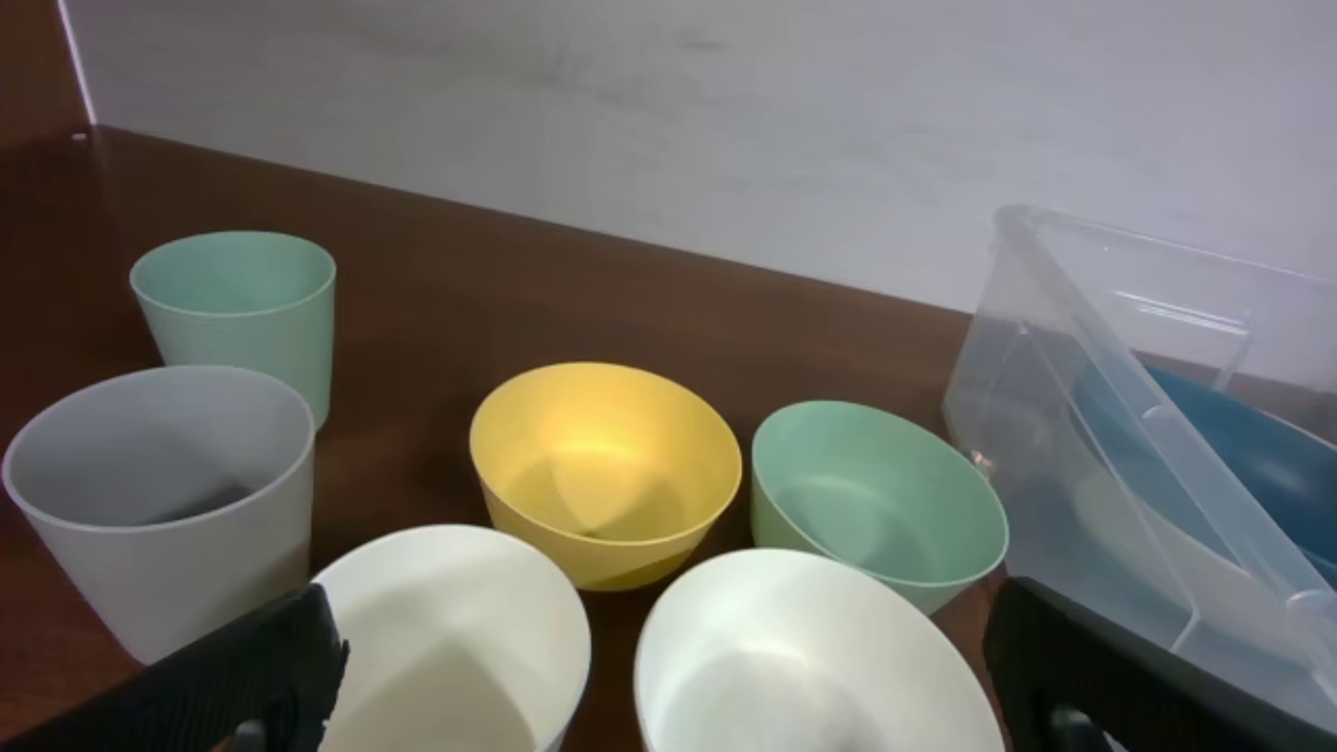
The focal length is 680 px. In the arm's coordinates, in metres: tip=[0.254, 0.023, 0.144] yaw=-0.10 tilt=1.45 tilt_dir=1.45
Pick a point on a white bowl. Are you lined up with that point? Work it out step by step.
White bowl: pixel (796, 661)
Spot straight below the gripper: below the image
Error right in the image ≈ 0.081 m
Error up in the image ≈ 0.104 m
Image right, in the arm's axes = (cos(yaw), sin(yaw)) = (cos(-0.10), sin(-0.10)) = (0.995, -0.100)
Image up, in the arm's axes = (-sin(yaw), cos(yaw)) = (0.100, 0.995)
Move = error right × image right + error up × image up = 0.081 × (0.995, -0.100) + 0.104 × (0.100, 0.995) = (0.091, 0.095) m
Target = tip + move = (0.254, 0.023) + (0.091, 0.095) = (0.345, 0.118) m
Length of the move = √(0.091² + 0.095²) = 0.132 m
Lined up (within 0.02 m)? 0.132 ≥ 0.02, so no
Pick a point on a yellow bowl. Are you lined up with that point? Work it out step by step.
Yellow bowl: pixel (606, 452)
Spot straight below the gripper: below the image
Error right in the image ≈ -0.005 m
Error up in the image ≈ 0.218 m
Image right, in the arm's axes = (cos(yaw), sin(yaw)) = (cos(-0.10), sin(-0.10)) = (0.995, -0.100)
Image up, in the arm's axes = (-sin(yaw), cos(yaw)) = (0.100, 0.995)
Move = error right × image right + error up × image up = -0.005 × (0.995, -0.100) + 0.218 × (0.100, 0.995) = (0.017, 0.217) m
Target = tip + move = (0.254, 0.023) + (0.017, 0.217) = (0.271, 0.240) m
Length of the move = √(0.017² + 0.217²) = 0.218 m
Lined up (within 0.02 m)? 0.218 ≥ 0.02, so no
